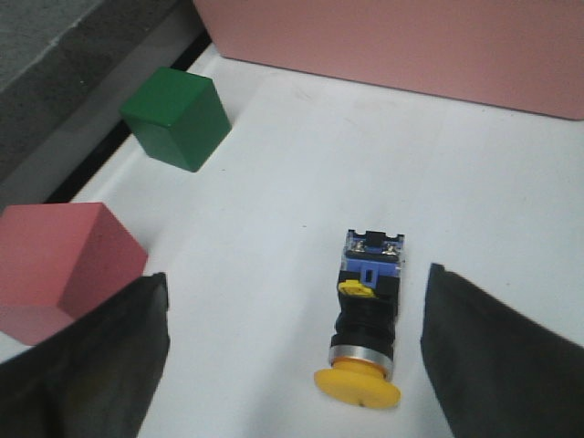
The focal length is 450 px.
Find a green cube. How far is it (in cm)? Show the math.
Location: (175, 116)
Edges: (143, 83), (213, 149)
Apparent size = √((213 − 143)² + (149 − 83)²) = 96 px
Real size ≈ 6.6 cm
Distance = focal length × real size / apparent size = 450 × 6.6 / 96 = 30.9 cm
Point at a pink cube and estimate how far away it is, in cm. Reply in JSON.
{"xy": [67, 255], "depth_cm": 22.6}
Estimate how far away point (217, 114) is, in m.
0.325
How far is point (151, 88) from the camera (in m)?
0.313
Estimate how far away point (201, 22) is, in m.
0.405
